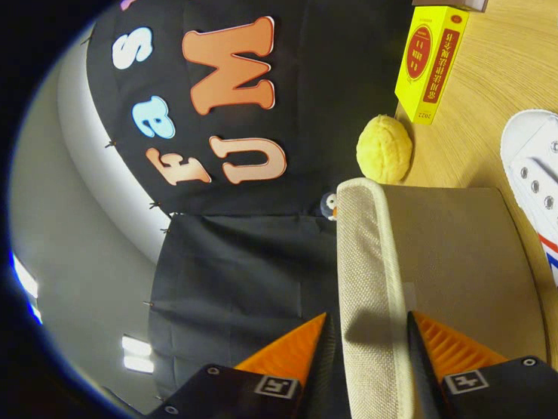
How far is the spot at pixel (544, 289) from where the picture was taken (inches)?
4.0 inches
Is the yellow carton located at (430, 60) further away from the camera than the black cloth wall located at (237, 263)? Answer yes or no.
no
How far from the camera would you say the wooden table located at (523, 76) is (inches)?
4.6 inches
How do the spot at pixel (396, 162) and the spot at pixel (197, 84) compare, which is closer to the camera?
the spot at pixel (396, 162)
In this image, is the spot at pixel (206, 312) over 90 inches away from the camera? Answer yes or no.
no
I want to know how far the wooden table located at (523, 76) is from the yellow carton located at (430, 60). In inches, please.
7.6 inches
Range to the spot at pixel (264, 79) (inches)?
26.8 inches
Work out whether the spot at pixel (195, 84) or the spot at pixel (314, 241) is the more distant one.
the spot at pixel (314, 241)
